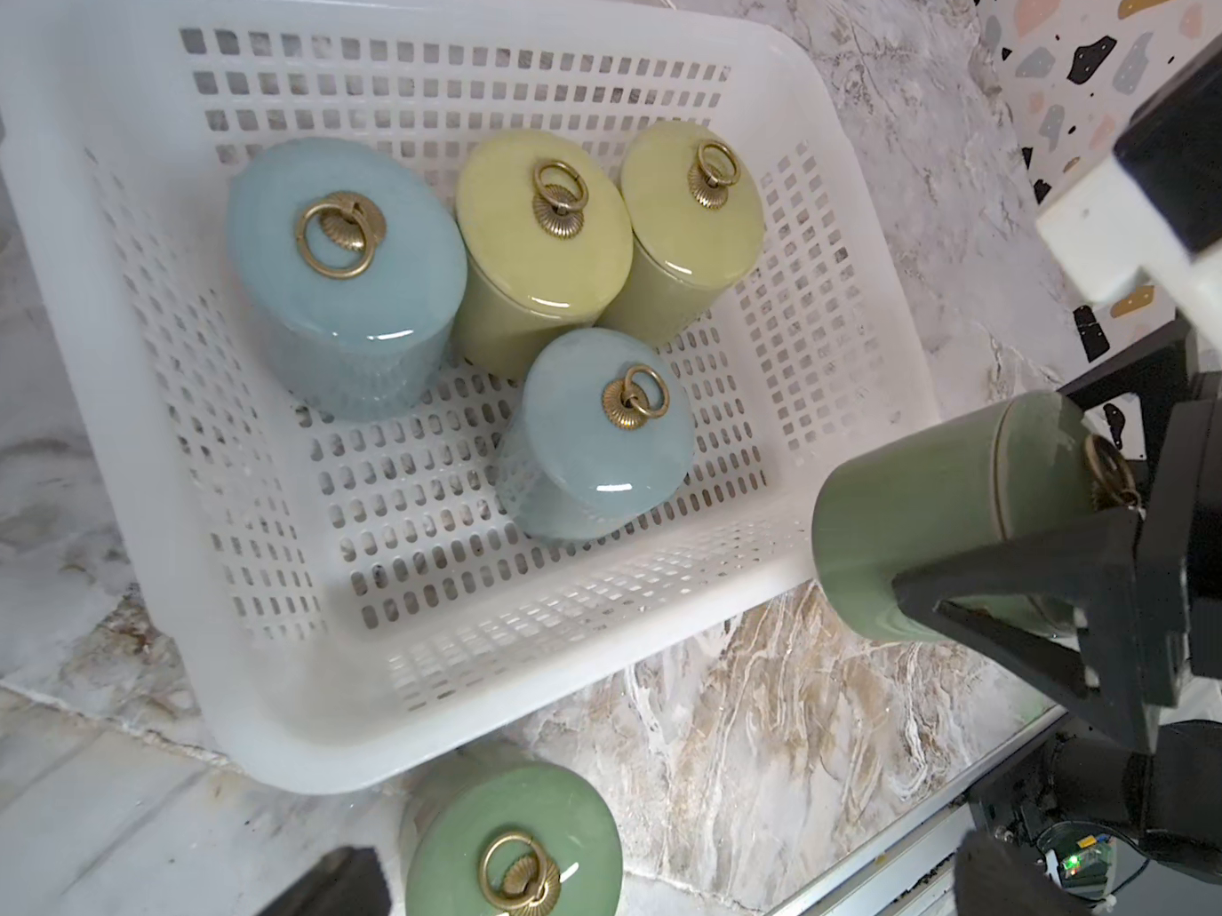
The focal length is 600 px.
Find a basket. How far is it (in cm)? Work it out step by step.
Pixel: (363, 610)
Endpoints: (83, 416), (853, 156)
Span in the image = √((853 − 83)² + (416 − 156)²) = 813 px
Physical span ≈ 35.1 cm
Depth = focal length × physical span ÷ span in the image = 600 × 35.1 ÷ 813 = 25.9 cm
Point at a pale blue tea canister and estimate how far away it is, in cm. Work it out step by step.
Pixel: (346, 240)
Endpoints: (257, 307), (459, 236)
Span in the image = √((459 − 257)² + (307 − 236)²) = 214 px
Physical span ≈ 7.4 cm
Depth = focal length × physical span ÷ span in the image = 600 × 7.4 ÷ 214 = 20.7 cm
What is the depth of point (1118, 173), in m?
0.128
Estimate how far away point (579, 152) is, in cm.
26.4
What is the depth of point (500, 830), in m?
0.214
